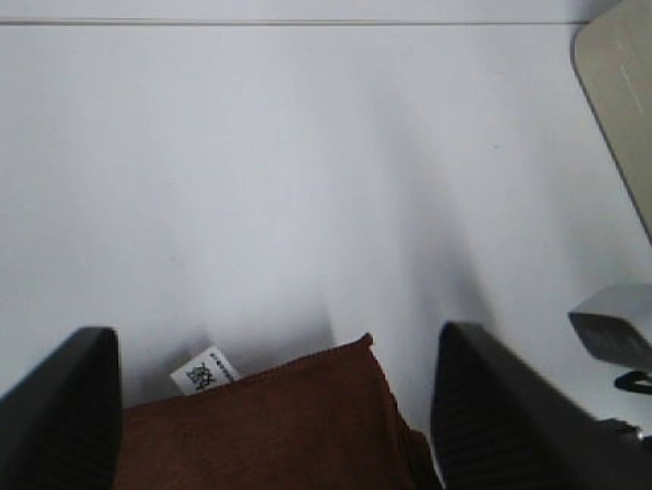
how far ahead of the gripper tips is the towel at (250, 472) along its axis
~5.8 inches
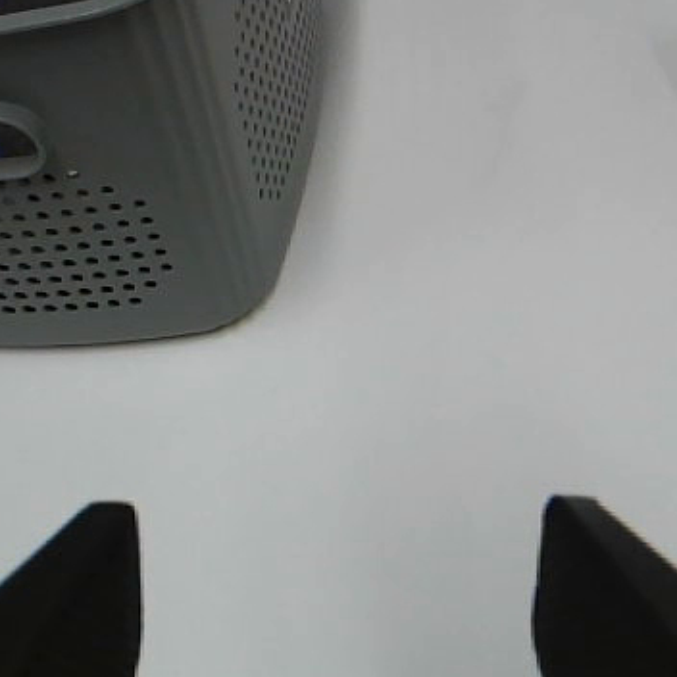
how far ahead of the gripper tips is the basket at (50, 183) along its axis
~10.9 inches
